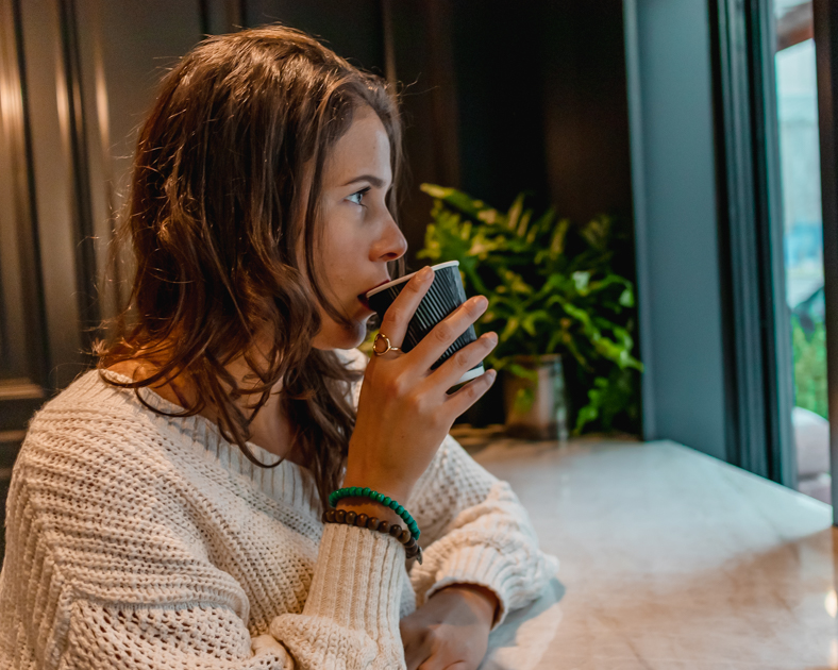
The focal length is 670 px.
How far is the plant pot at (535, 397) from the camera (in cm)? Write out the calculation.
Edges: (535, 355), (535, 439)
Real size ≈ 22.9 cm
Size in pixels = 439 - 355 = 84 px
Depth = focal length × real size / size in pixels = 670 × 22.9 / 84 = 182.7 cm
